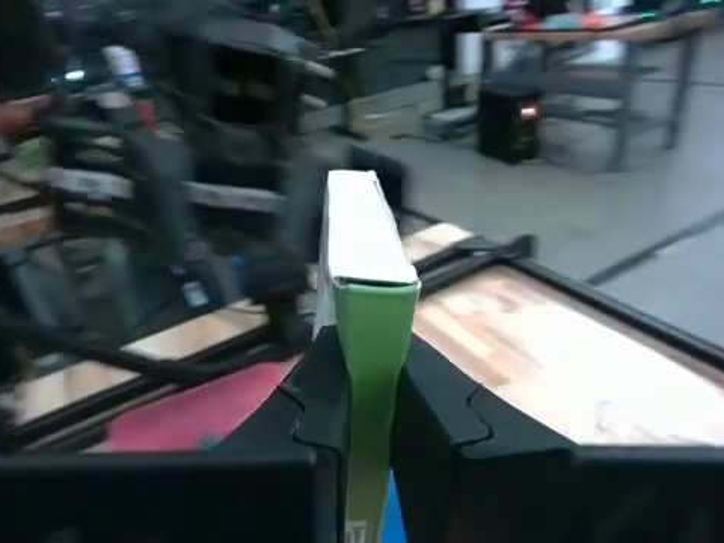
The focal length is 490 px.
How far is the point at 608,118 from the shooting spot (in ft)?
11.349

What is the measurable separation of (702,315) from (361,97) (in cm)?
387.8

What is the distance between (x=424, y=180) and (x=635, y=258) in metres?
1.600

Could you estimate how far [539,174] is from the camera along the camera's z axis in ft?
11.284

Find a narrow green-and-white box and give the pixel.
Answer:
[362, 287]

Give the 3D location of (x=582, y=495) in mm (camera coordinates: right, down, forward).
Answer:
(17, 17, 39)

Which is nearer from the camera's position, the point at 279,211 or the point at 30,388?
the point at 279,211

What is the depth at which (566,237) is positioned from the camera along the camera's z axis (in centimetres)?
264.9

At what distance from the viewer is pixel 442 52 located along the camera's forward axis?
441.4cm

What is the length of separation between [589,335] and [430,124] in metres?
4.126

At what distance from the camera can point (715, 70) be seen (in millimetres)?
4324

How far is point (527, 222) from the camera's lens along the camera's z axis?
284.4cm

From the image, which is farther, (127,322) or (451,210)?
(451,210)

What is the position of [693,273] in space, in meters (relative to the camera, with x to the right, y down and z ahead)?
(1.436, 0.009, 2.232)

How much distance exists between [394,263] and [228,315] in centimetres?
71.4

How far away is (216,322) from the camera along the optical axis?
2.476ft

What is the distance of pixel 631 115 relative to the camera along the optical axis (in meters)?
3.270

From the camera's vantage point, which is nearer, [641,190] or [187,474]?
[187,474]
